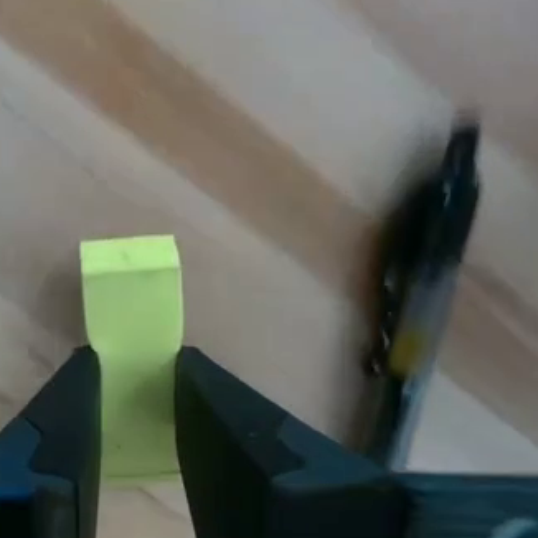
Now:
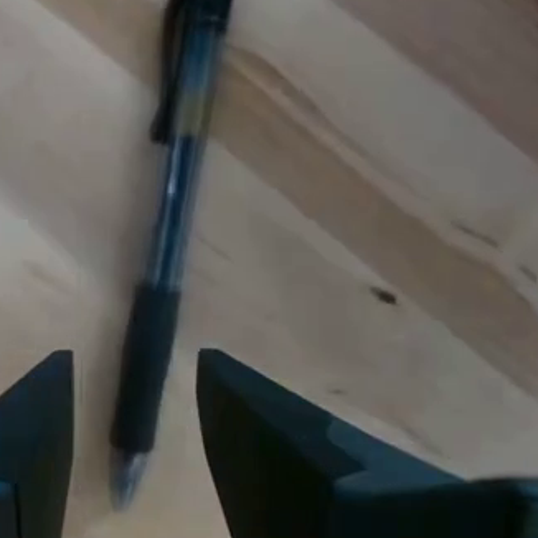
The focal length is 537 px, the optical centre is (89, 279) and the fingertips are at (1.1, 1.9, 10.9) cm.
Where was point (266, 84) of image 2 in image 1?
[491, 303]
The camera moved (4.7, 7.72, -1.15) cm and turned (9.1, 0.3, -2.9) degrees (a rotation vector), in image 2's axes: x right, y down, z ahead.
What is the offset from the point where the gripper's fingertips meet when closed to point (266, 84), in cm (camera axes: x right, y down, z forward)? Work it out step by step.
Match in image 1: (491, 303)
Lens distortion: small
Corrected for the turn = (491, 303) rotated by (-9.1, -0.3, 2.9) degrees = (492, 410)
Shift in y = 410 - 84 = 326 px
Pixels from centre = 410 - 279 = 131 px
Depth = (focal length * move down - pixels from centre * move ahead) / shift = (537 * 7.72 - 131 * (-1.15)) / 326 = (4145.64 - (-150.65)) / 326 = 4296.29 / 326 = 13.2 cm
Right of the camera = (x - centre x) * depth / focal length = (266 - 89) * 13.2 / 537 = 4.4 cm
Down from the camera = (y - centre y) * depth / focal length = (84 - 279) * 13.2 / 537 = -4.8 cm
From the fingertips = (right, down, depth) - fingertips = (4.4, -4.8, 13.2) - (1.1, 1.9, 10.9) = (3.3, -6.7, 2.3) cm
Between the fingers? no
